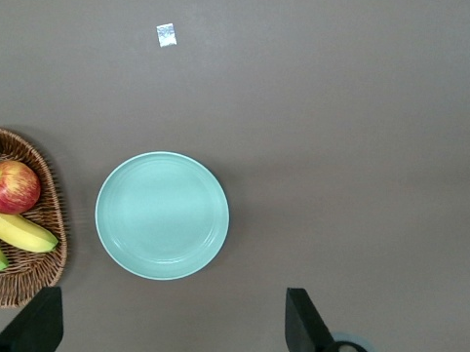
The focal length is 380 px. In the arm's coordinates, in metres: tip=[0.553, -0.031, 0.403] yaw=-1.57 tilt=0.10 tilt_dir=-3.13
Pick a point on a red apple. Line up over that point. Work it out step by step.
Red apple: at (8, 190)
Where the gripper would land: (191, 144)
Gap right in the picture: about -0.243 m
Gap up in the picture: about -0.045 m
Picture right, in the arm's axes = (cos(yaw), sin(yaw)) = (cos(-1.57), sin(-1.57)) = (0.001, -1.000)
Picture up, in the arm's axes = (-sin(yaw), cos(yaw)) = (1.000, 0.001)
Move = gap right * picture right + gap up * picture up = -0.243 * (0.001, -1.000) + (-0.045) * (1.000, 0.001) = (-0.045, 0.243) m
Target = tip + move = (0.553, -0.031) + (-0.045, 0.243) = (0.508, 0.212) m
Distance to move = sqrt((-0.045)^2 + 0.243^2) = 0.247 m
Lined up to begin with (within 0.02 m)? 0.247 >= 0.02, so no
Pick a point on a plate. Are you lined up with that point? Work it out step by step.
Plate: at (162, 207)
Where the gripper would land: (191, 144)
Gap right in the picture: about -0.047 m
Gap up in the picture: about -0.095 m
Picture right, in the arm's axes = (cos(yaw), sin(yaw)) = (cos(-1.57), sin(-1.57)) = (0.001, -1.000)
Picture up, in the arm's axes = (-sin(yaw), cos(yaw)) = (1.000, 0.001)
Move = gap right * picture right + gap up * picture up = -0.047 * (0.001, -1.000) + (-0.095) * (1.000, 0.001) = (-0.095, 0.047) m
Target = tip + move = (0.553, -0.031) + (-0.095, 0.047) = (0.458, 0.016) m
Distance to move = sqrt((-0.095)^2 + 0.047^2) = 0.106 m
Lined up (within 0.02 m)? 0.106 >= 0.02, so no
